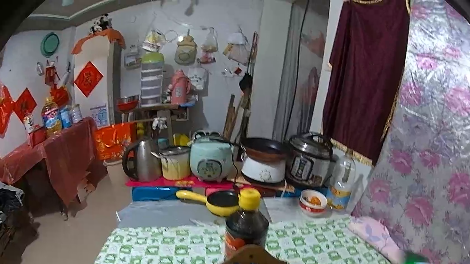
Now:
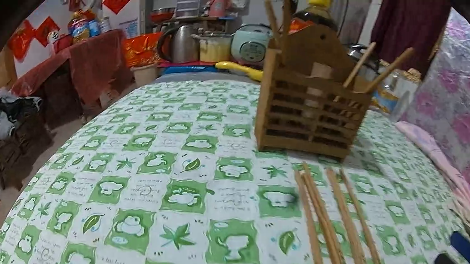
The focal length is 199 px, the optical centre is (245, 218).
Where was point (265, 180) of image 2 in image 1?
out of view
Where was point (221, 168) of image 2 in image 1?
out of view
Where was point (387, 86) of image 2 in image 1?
[339, 181]
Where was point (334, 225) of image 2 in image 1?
out of view
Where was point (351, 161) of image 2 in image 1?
out of view
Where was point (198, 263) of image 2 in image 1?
out of view
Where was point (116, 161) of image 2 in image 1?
out of view
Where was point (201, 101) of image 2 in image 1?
out of view
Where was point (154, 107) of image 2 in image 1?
out of view
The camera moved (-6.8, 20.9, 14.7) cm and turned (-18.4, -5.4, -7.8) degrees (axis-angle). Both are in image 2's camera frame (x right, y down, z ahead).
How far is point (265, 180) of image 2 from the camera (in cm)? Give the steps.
In image 1: out of view, so can't triangulate
Depth ≈ 21.4 cm
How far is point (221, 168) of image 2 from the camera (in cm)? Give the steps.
In image 1: out of view, so can't triangulate
Depth ≈ 21.5 cm
